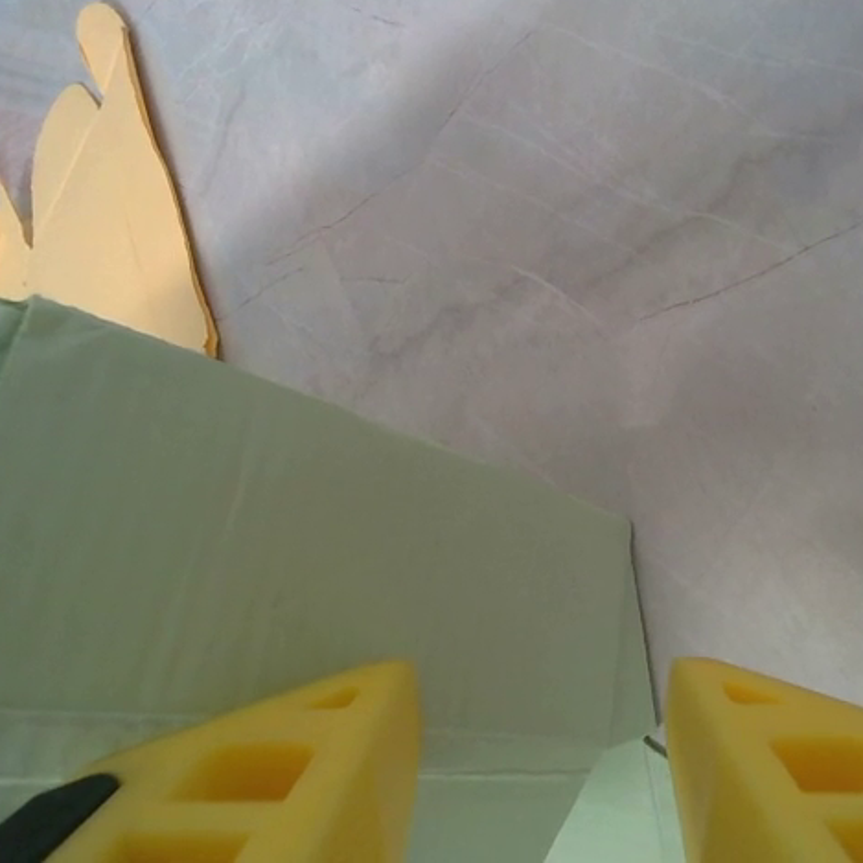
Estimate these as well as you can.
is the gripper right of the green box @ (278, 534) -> Yes.
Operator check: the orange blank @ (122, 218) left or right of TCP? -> Left.
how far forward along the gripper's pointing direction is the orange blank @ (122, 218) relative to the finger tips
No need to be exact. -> 23 centimeters.
